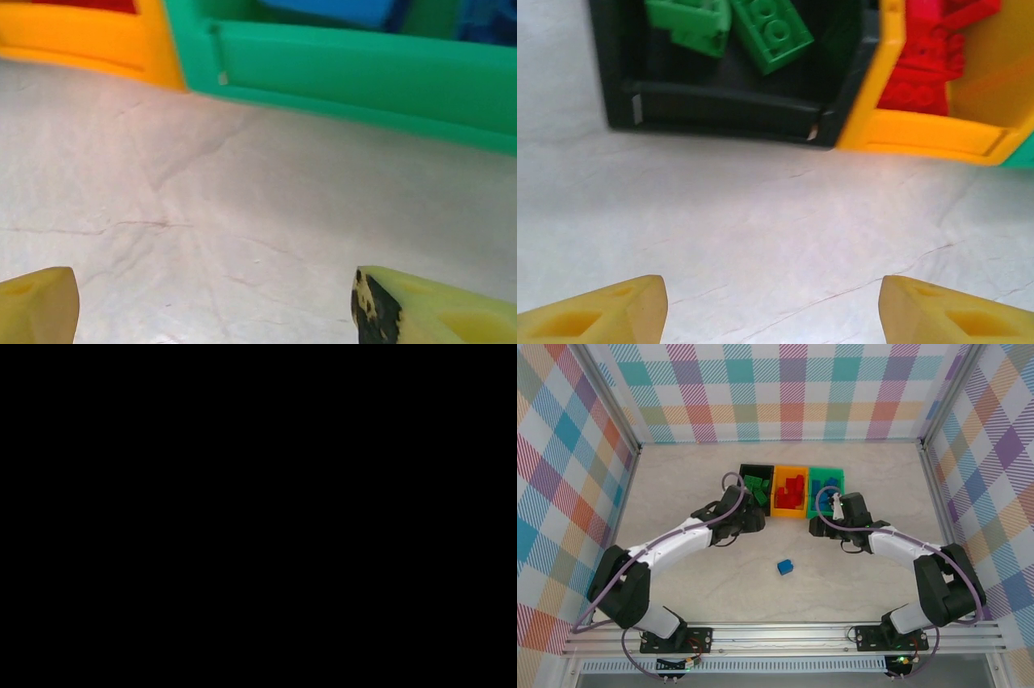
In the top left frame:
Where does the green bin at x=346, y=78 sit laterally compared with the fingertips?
0.036 metres to the right
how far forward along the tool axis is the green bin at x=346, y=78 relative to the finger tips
0.037 metres
